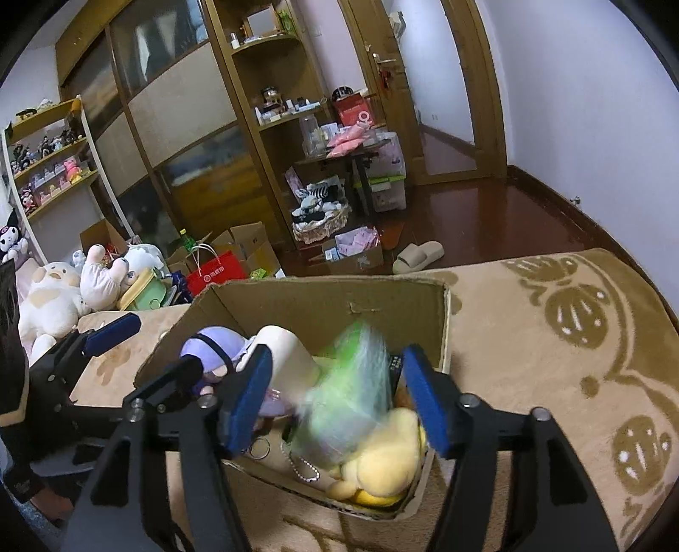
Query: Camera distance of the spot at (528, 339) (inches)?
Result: 8.1 in
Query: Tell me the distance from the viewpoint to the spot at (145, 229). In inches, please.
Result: 59.7 in
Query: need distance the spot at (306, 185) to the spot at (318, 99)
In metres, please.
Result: 0.498 m
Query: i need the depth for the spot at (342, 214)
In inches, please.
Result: 48.5 in
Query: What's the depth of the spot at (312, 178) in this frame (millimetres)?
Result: 1387 mm
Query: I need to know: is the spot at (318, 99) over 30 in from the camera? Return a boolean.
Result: true
